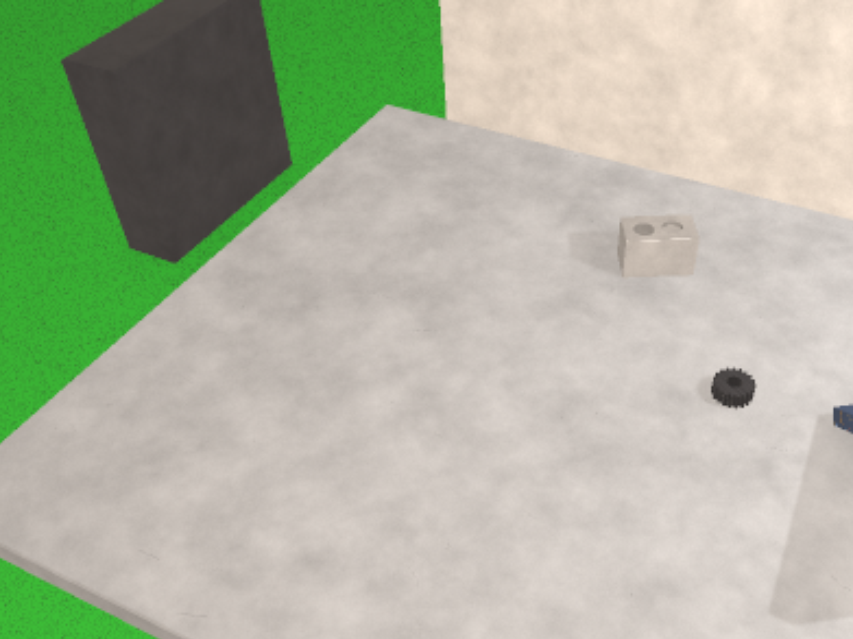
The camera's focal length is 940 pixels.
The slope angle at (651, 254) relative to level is 90 degrees.
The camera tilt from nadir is 49 degrees.
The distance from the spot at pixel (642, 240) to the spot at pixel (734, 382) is 189 mm.
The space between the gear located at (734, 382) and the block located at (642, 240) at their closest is 160 mm.
